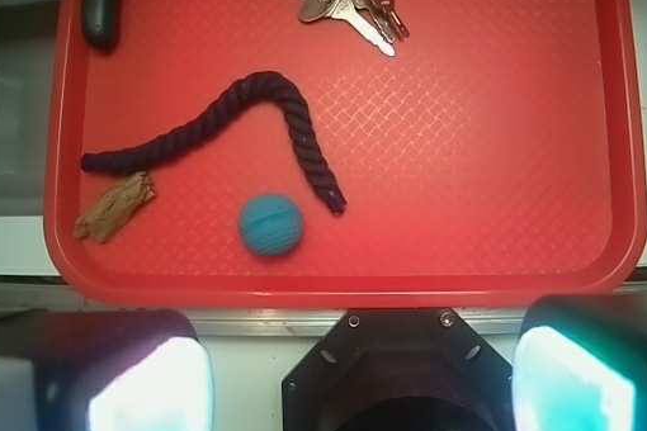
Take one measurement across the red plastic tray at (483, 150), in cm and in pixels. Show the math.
Physical size ≈ 40.6 cm
Edge pixels: (53, 95), (637, 95)
Size in pixels = 637 - 53 = 584 px
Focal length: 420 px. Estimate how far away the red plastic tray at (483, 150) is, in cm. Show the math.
Depth = focal length * physical size / size in pixels = 420 * 40.6 / 584 = 29.2 cm
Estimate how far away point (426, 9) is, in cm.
29.8
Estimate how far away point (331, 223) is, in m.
0.285
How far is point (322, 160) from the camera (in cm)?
28.4
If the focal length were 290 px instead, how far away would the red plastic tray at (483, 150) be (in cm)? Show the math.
Depth = focal length * physical size / size in pixels = 290 * 40.6 / 584 = 20.2 cm
